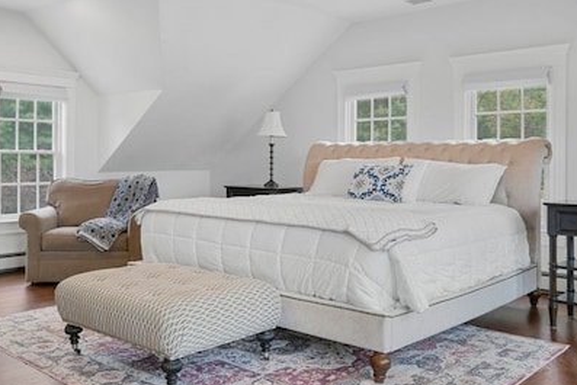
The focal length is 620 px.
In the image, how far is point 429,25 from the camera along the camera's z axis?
5796 mm

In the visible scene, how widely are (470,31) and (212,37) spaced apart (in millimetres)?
2262

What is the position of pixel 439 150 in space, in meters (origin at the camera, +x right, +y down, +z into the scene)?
(1.20, -0.34, 5.11)

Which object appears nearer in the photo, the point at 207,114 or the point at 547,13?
the point at 547,13

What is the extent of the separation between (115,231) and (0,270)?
1.40 m

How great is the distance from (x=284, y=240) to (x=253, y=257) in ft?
0.72

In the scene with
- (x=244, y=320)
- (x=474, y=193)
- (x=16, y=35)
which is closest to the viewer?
(x=244, y=320)

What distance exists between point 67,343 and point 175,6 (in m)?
2.71

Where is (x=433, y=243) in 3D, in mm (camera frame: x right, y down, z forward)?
(742, 258, 3313)

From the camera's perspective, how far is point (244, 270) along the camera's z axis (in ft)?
11.3

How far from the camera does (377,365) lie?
118 inches

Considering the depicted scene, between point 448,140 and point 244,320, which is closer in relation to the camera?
point 244,320

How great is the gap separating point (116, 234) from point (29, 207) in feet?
4.81

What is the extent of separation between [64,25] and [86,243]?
210 cm

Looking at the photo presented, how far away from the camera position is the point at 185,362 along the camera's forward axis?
10.7 ft

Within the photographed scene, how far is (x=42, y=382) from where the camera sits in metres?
2.91

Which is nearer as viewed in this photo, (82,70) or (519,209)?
(519,209)

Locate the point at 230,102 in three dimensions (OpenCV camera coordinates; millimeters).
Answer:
(-607, -939, 6396)

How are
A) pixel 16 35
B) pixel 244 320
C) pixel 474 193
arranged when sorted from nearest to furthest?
1. pixel 244 320
2. pixel 474 193
3. pixel 16 35

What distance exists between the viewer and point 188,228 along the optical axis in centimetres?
376

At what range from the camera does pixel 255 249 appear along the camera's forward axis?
338 centimetres

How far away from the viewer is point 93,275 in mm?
3303

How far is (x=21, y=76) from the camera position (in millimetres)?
5656
